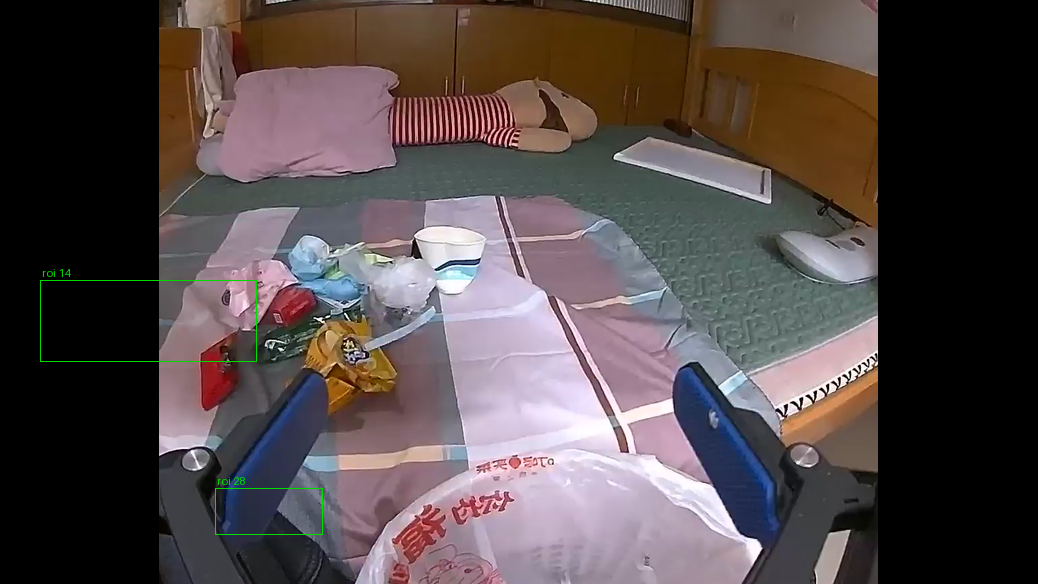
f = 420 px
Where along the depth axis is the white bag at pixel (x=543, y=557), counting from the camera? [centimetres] 32.7
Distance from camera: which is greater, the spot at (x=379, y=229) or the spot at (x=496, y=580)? spot at (x=379, y=229)
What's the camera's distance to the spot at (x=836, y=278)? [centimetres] 63.0
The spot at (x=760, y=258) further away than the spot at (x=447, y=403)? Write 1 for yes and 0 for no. 1
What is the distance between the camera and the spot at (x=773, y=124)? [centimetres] 122.7
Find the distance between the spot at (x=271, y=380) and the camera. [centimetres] 40.2
